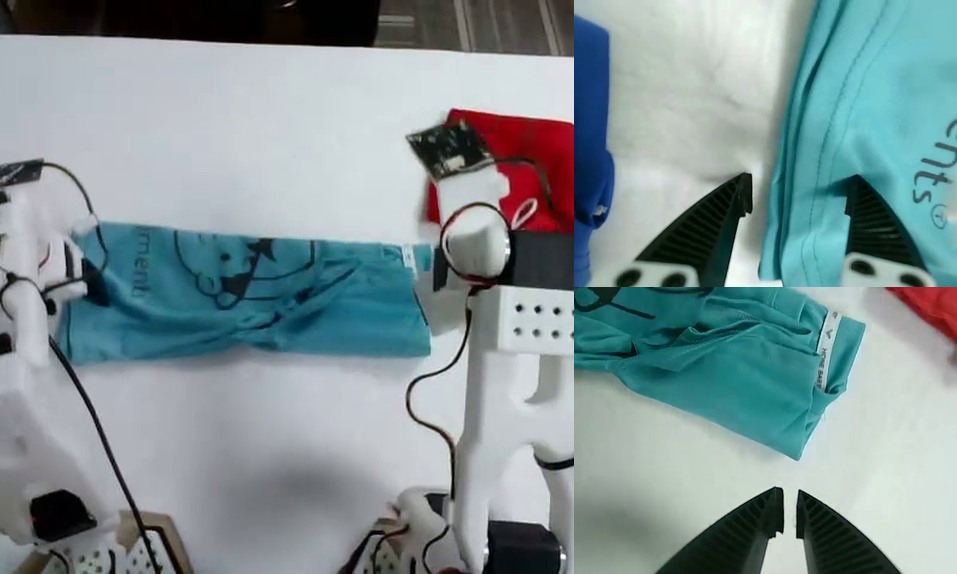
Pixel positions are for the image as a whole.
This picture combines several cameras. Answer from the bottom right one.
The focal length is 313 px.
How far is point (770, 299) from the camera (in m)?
0.22
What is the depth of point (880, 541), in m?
0.27
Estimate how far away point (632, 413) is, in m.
0.24
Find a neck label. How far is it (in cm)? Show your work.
Location: (828, 339)
Edges: (817, 386), (834, 311)
Apparent size = √((834 - 817)² + (386 - 311)²) = 77 px
Actual size ≈ 5.5 cm
Distance from the camera = focal length · actual size / apparent size = 313 · 5.5 / 77 = 22.4 cm
